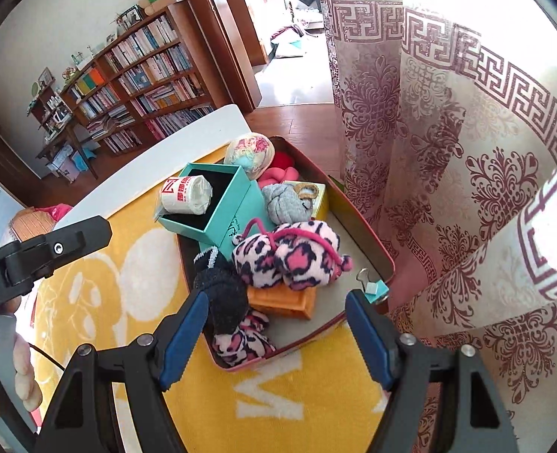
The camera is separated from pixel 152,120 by 161.4 centimetres.
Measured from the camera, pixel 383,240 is 40.8 centimetres away.
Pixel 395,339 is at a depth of 7.1 centimetres.
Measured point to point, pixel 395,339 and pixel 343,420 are 16.4 centimetres apart.
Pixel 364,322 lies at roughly 8.5 centimetres from the camera.
